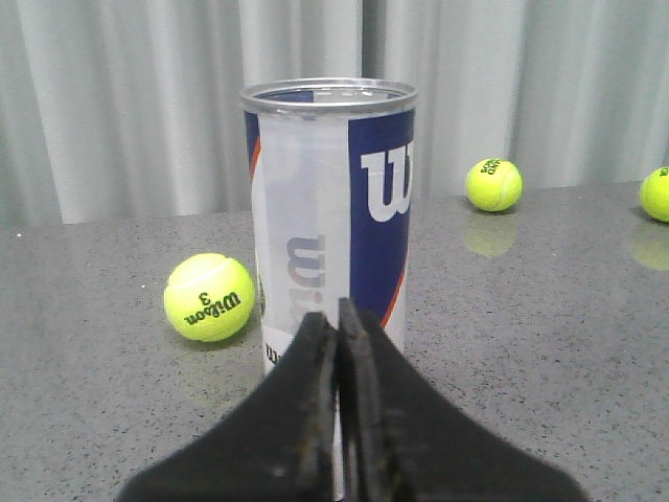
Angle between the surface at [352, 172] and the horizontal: 88°
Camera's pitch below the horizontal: 26°
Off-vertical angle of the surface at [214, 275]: 60°
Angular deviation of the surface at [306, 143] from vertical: 1°
